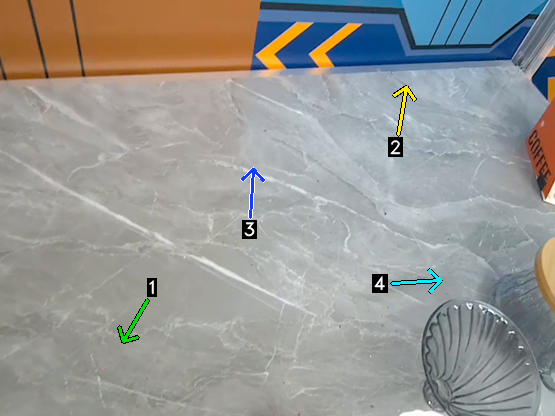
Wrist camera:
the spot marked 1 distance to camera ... 39.0 cm.
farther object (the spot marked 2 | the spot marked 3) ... The spot marked 2.
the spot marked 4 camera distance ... 47.3 cm.
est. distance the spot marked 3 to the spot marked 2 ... 31.0 cm.
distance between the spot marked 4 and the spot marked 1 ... 31.9 cm.
